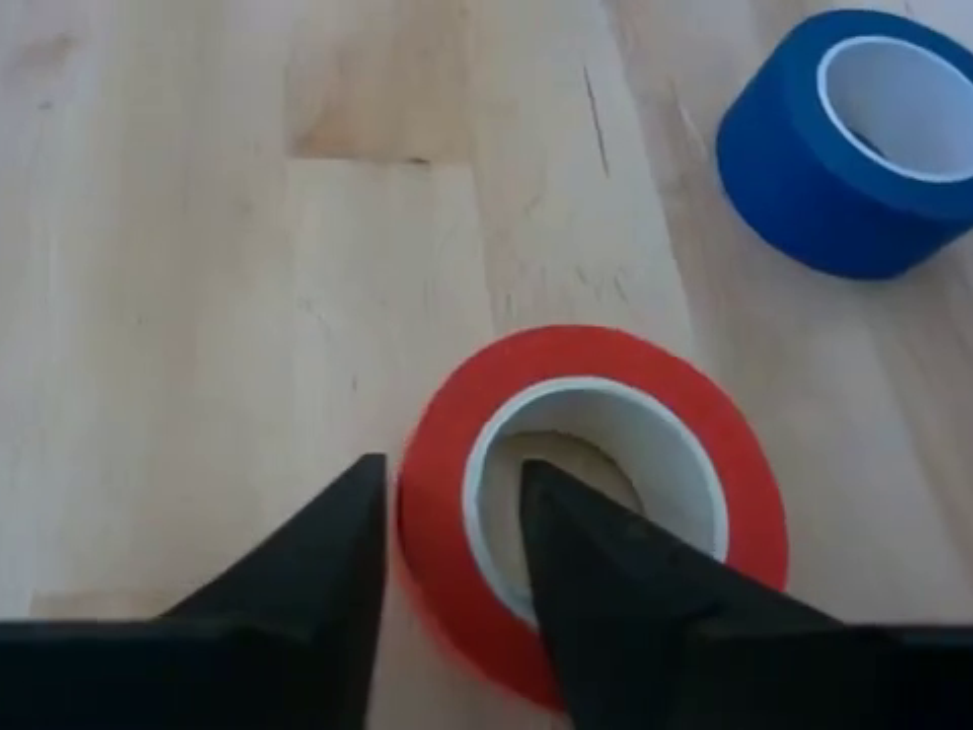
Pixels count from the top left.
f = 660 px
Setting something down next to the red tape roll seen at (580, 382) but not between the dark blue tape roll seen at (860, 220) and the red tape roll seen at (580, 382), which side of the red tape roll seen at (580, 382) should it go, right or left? Left
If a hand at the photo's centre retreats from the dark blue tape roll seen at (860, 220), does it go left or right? Left
